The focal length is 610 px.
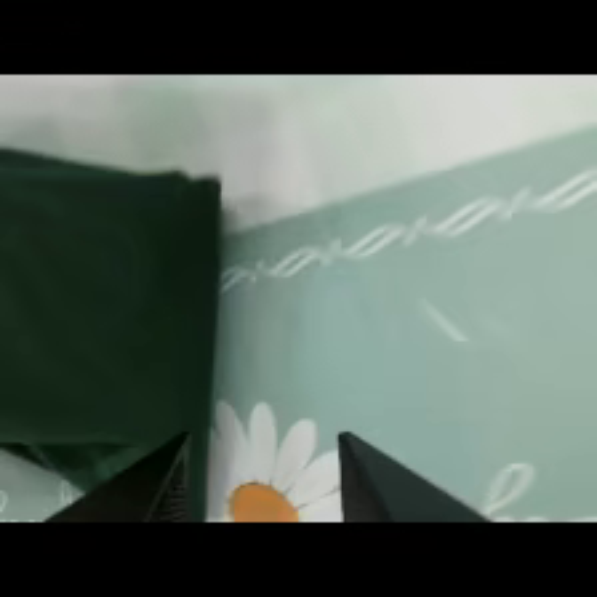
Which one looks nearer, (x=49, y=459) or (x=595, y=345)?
(x=595, y=345)

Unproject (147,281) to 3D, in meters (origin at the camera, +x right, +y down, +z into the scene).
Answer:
(-0.054, -0.024, 0.296)

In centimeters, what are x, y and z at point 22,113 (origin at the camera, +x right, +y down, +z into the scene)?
(-12.4, -11.5, 32.3)

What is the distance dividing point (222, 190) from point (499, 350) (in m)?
0.14

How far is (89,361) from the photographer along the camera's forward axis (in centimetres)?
31.6

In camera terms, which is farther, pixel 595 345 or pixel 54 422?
pixel 54 422

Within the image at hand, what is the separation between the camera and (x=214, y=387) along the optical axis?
294 millimetres

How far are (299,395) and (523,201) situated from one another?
0.12 m

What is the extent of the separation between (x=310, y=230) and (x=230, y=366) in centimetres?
7.5

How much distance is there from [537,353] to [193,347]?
15.0 cm

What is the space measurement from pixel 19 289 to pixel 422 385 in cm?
21.2

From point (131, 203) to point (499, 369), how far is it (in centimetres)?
17.9

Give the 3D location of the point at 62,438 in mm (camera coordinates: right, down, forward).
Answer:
(-107, 58, 333)

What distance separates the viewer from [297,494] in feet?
0.91

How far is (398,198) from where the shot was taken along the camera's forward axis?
23.5 centimetres

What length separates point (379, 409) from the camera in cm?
25.1

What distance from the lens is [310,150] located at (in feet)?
0.82

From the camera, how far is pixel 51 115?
313 mm

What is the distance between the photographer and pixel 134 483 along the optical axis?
0.491 feet

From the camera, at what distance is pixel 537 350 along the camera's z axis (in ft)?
0.72
